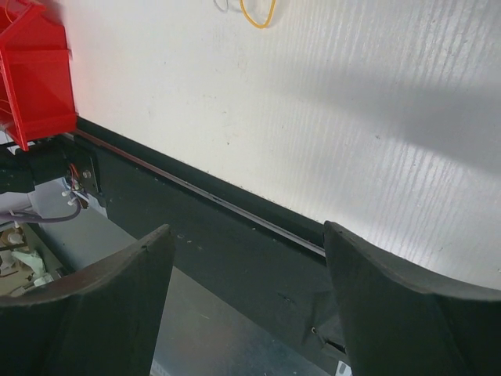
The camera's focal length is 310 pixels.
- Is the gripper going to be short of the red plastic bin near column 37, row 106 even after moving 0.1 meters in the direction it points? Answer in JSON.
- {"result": true}
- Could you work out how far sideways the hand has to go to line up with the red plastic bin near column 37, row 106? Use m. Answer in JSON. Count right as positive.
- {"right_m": -0.287}
